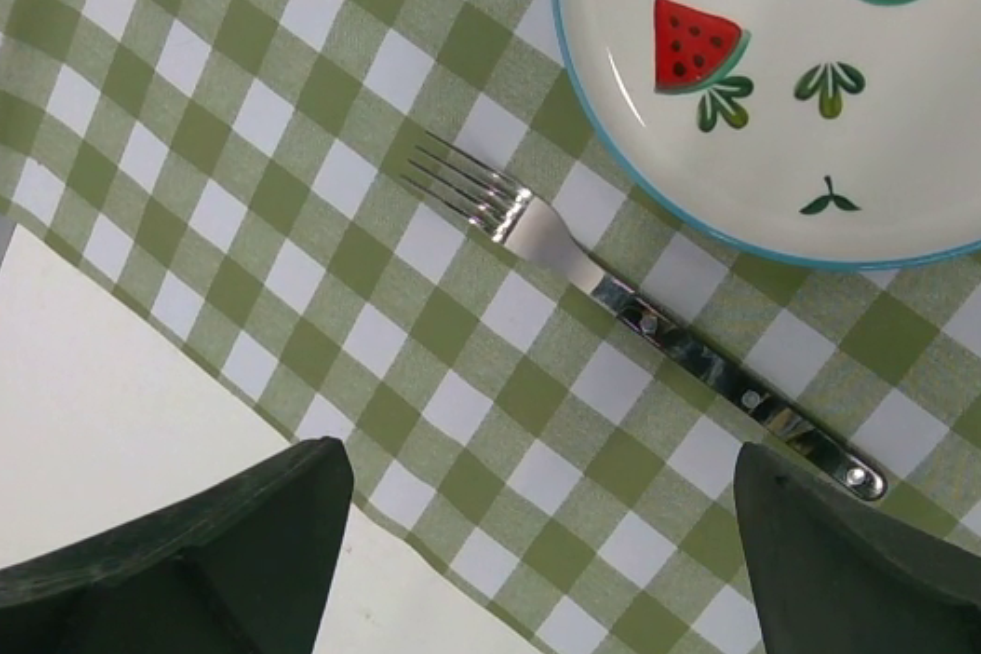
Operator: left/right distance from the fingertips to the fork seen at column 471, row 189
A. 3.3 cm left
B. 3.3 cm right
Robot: A
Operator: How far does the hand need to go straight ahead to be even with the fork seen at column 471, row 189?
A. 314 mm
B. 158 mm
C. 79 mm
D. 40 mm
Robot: B
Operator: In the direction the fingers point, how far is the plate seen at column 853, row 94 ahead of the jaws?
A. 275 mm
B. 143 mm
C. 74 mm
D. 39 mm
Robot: B
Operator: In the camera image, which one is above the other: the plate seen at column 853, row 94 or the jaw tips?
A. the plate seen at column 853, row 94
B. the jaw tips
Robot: A
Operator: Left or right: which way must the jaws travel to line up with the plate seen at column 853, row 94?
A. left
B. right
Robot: B
